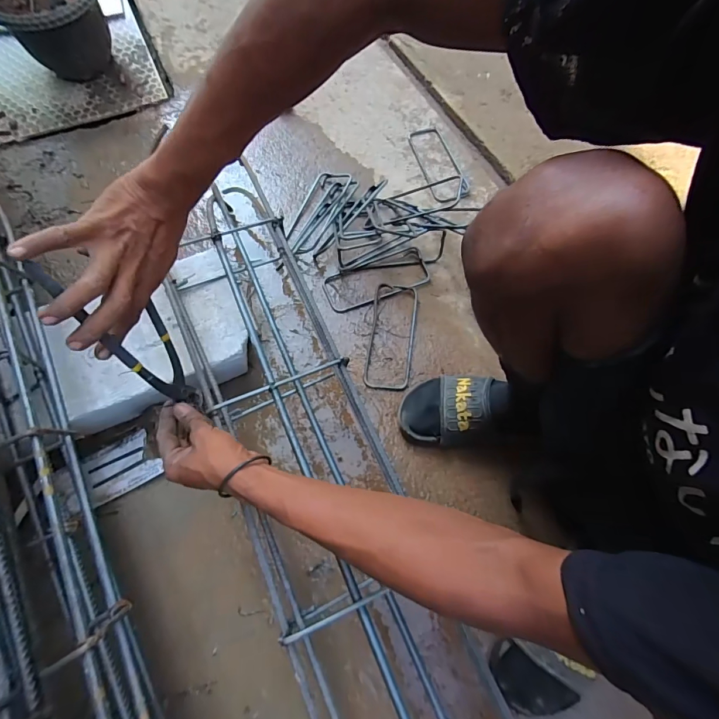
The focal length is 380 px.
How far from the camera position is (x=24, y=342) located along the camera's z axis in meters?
0.499

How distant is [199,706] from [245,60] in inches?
26.62

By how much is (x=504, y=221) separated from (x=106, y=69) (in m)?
1.003

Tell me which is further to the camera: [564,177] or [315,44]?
[315,44]

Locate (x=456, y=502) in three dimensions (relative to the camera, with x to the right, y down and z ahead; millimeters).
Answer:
(146, 213, 565)

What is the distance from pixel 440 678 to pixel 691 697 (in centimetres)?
40.9

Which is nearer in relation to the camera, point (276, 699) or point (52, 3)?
point (276, 699)

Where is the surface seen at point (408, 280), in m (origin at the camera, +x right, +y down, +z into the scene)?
(0.090, -0.145, 0.690)

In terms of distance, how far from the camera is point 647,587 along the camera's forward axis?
0.195m

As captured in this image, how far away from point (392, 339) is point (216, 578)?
0.440m

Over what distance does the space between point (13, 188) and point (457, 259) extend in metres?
0.861

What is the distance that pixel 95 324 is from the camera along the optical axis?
12.72 inches

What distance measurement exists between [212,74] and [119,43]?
0.880m

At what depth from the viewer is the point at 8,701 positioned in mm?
305

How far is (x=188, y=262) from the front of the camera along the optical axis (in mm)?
597

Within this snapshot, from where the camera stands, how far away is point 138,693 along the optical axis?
0.351 metres

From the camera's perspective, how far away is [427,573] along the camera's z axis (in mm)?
276

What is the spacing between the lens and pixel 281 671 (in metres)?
0.487

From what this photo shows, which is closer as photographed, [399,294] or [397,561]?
[397,561]

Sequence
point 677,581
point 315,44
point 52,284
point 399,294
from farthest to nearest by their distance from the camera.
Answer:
point 399,294, point 52,284, point 315,44, point 677,581

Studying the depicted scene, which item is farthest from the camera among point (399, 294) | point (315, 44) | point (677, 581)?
point (399, 294)

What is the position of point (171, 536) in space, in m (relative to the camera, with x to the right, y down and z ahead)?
(-0.268, 0.253, 0.539)

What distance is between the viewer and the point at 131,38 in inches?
33.63
